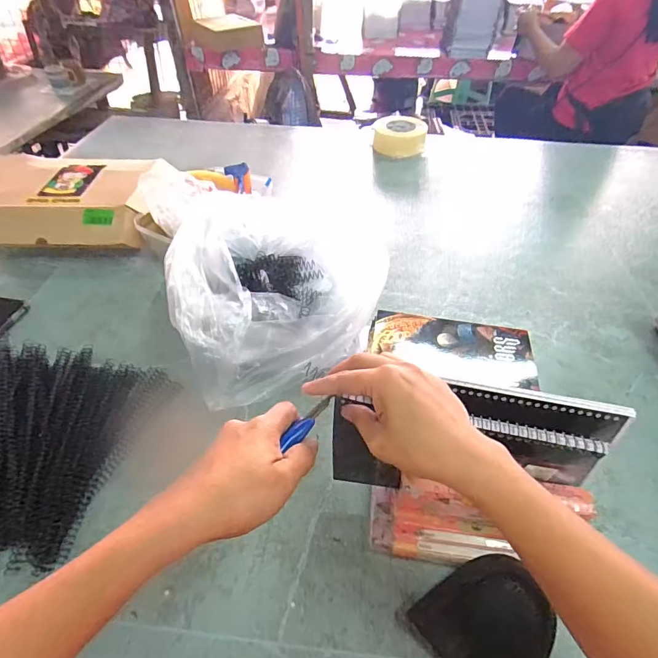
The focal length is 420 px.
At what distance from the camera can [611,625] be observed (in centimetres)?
23.3

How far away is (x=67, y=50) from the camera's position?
7.151 ft

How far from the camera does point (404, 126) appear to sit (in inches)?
43.19

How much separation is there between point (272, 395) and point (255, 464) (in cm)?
20.5

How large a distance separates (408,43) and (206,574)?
7.870ft

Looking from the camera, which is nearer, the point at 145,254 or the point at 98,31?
the point at 145,254

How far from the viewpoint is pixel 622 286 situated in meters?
0.72

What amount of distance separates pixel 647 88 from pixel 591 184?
885 millimetres

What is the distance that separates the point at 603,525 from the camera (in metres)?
0.44

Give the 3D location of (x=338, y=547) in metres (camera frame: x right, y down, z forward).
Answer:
(0.010, 0.219, 0.421)

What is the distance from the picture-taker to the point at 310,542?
1.392 ft

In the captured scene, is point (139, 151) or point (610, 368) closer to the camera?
point (610, 368)

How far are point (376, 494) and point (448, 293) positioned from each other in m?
0.38

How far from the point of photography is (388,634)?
37.4 centimetres

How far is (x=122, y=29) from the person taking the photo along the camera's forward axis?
215.7 cm

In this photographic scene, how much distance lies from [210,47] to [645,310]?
199.9cm

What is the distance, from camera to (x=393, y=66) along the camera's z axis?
5.972ft

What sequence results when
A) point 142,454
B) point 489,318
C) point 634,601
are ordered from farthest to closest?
1. point 489,318
2. point 142,454
3. point 634,601

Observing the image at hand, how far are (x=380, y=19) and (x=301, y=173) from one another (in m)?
1.51

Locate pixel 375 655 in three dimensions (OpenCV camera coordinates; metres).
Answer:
(0.040, 0.282, 0.363)

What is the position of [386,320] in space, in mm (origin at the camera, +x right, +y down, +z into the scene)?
(77, -12, 561)

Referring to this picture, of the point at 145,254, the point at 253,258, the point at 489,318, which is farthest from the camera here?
the point at 145,254

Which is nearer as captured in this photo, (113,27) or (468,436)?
(468,436)
